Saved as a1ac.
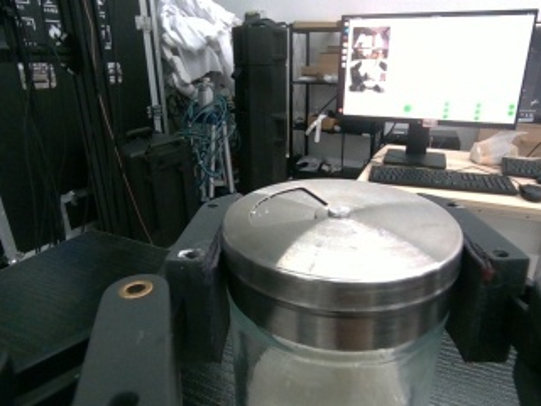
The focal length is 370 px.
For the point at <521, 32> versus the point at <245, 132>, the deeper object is the point at <245, 132>.
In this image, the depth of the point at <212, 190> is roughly 2.3 m.
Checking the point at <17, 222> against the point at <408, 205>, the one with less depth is the point at <408, 205>.
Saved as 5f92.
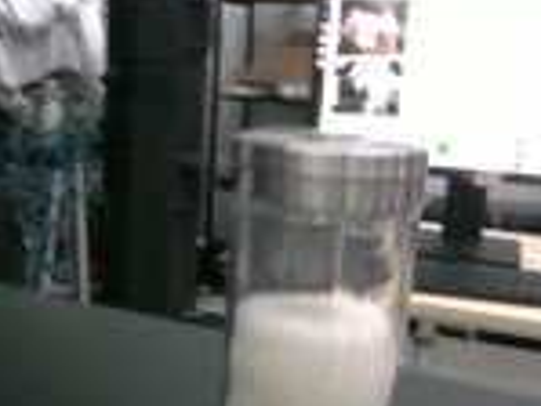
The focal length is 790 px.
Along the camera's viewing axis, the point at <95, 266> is 2.6 m out.
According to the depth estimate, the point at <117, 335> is 0.4 m from the camera.
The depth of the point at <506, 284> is 1.3 m.
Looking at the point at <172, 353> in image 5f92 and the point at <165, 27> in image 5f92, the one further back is the point at <165, 27> in image 5f92.
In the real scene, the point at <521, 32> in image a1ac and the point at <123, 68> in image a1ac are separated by 1.9 m, point to point.
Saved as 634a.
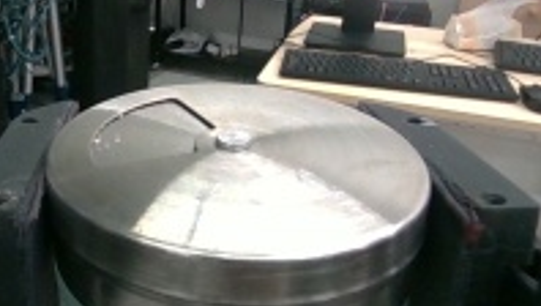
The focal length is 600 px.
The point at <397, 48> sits 1.4 m from the camera.
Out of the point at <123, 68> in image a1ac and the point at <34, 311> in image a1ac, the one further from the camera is the point at <123, 68> in image a1ac.
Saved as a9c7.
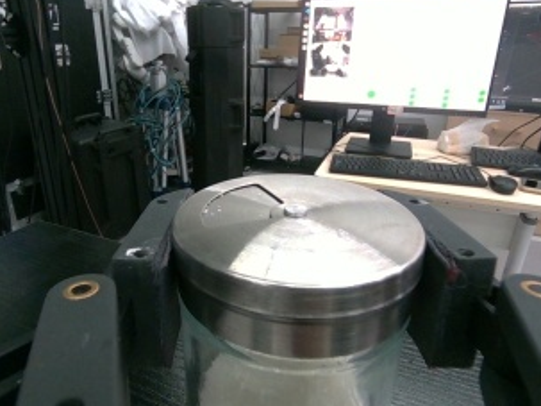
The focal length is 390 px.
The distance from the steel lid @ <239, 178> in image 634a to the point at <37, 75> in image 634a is 2.4 m.
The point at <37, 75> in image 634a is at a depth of 2.2 m.
